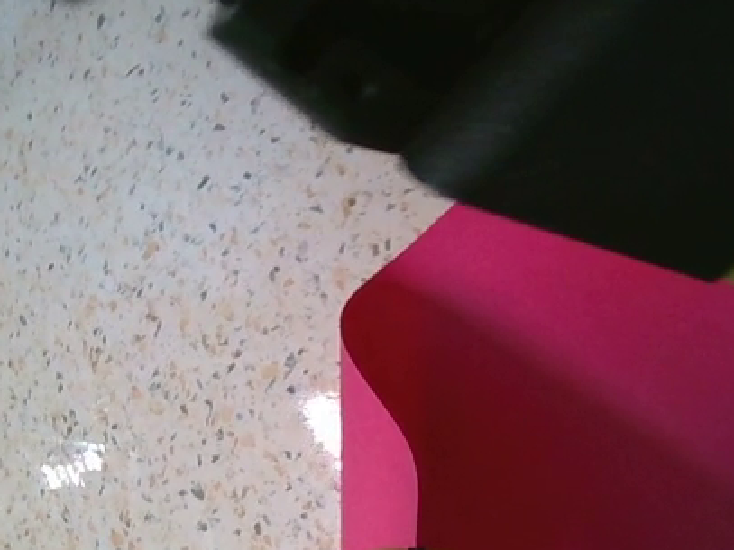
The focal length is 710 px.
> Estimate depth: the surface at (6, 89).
About 24.6 centimeters from the camera.
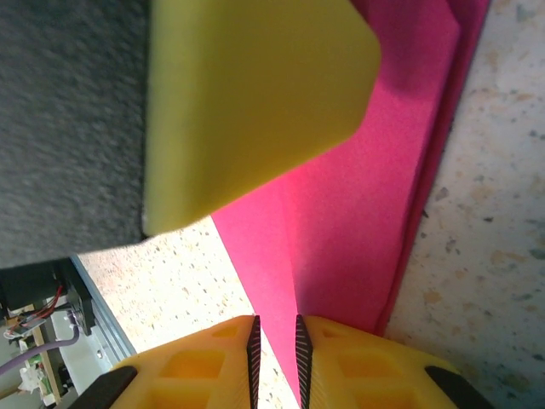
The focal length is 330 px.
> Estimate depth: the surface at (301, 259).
About 9.2 centimeters from the camera.
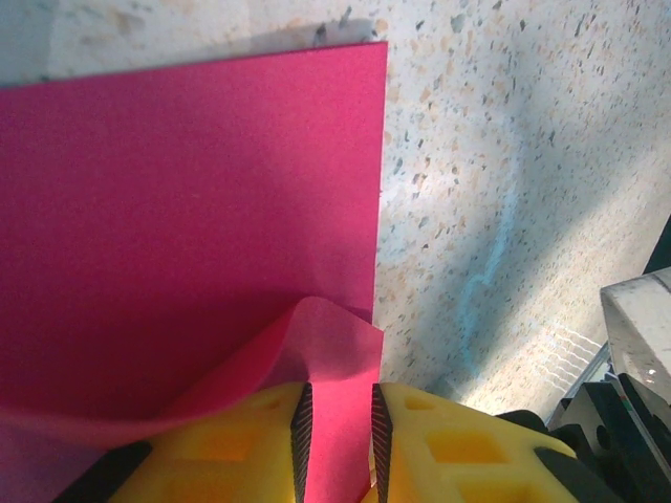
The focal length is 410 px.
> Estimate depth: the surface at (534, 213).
About 15.1 centimeters from the camera.
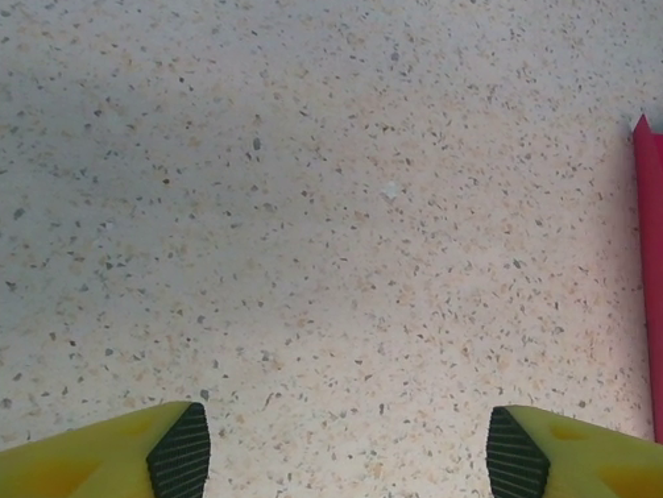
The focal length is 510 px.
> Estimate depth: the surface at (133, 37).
About 21.6 centimeters from the camera.
